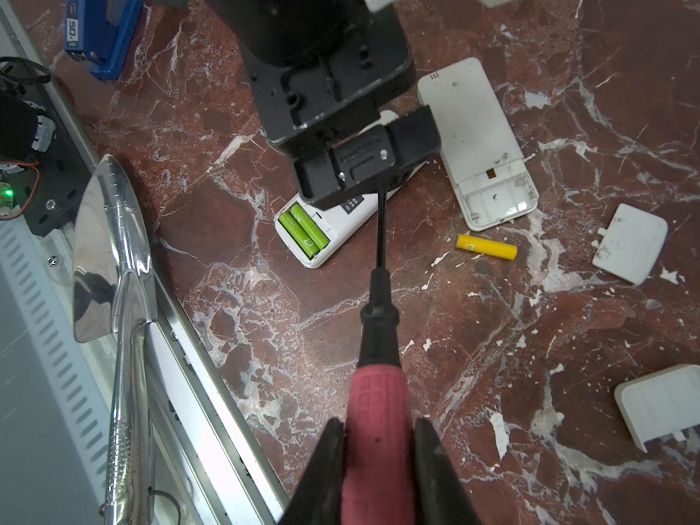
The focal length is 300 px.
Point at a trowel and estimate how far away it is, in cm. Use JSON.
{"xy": [115, 305], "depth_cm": 26.3}
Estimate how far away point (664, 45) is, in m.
0.238
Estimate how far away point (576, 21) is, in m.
0.252
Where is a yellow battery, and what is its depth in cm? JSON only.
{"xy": [467, 242], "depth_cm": 22.9}
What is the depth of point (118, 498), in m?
0.204
